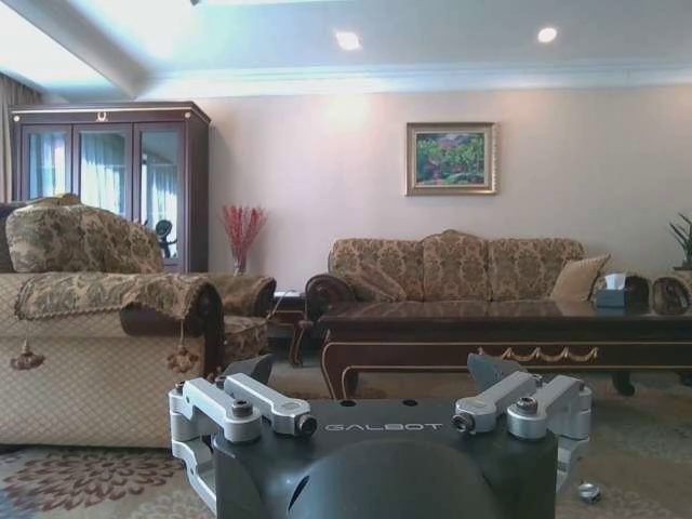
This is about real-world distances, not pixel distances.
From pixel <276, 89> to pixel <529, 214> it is 2.51 m.
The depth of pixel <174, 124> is 3.44 m.
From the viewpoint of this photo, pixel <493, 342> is 1.62 m away.
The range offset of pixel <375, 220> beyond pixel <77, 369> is 2.26 m.
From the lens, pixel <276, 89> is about 3.83 m away.
